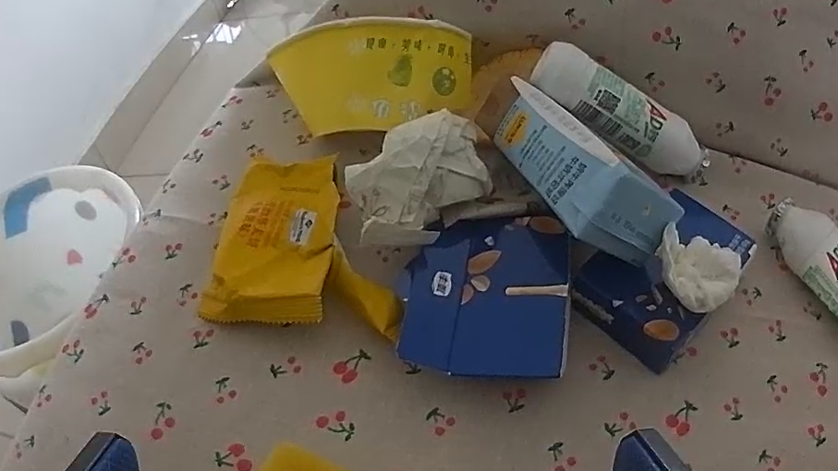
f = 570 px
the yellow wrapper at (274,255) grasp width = 0.059 m
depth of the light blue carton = 0.212 m
